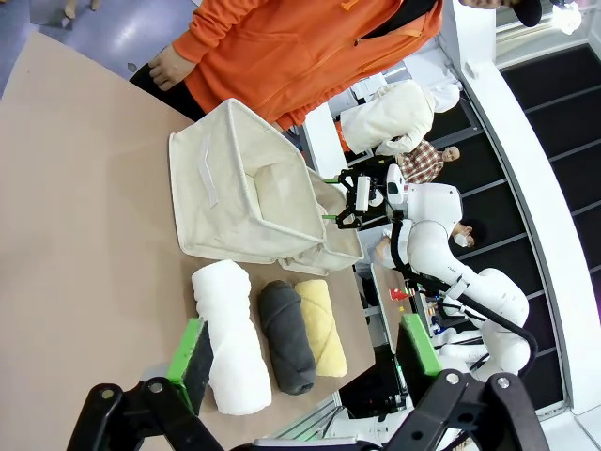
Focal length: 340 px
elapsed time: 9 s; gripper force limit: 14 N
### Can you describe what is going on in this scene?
A robot workspace is set up at a brown table holding fabric bins and rolled cloths. A white robot arm reaches in, and a person in an orange top stands beside the table. More people are in the background of the room.

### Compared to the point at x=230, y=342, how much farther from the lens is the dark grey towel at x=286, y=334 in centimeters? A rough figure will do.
15 cm

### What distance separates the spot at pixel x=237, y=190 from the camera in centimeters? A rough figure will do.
46 cm

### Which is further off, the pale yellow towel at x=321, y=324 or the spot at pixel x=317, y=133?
the spot at pixel x=317, y=133

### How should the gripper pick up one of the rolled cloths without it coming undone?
Close the jaws gently across the middle of the roll and lift it slowly, keeping it level.

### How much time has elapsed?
9 seconds

